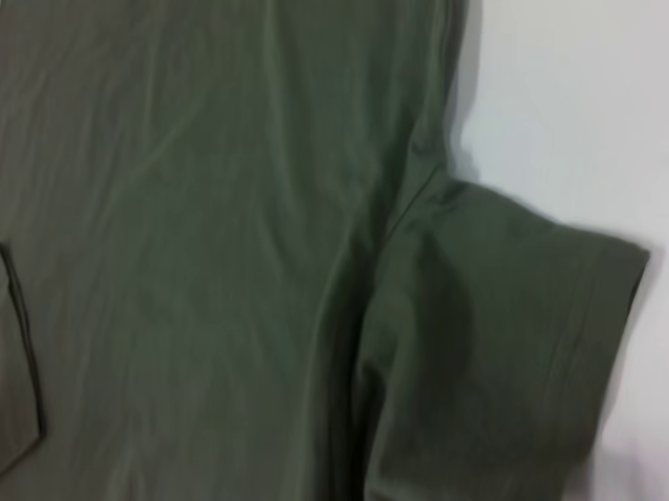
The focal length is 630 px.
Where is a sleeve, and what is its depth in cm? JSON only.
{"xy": [496, 317], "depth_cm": 24.6}
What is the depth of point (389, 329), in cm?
27.2
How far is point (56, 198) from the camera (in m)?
0.485
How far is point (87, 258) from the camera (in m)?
0.438
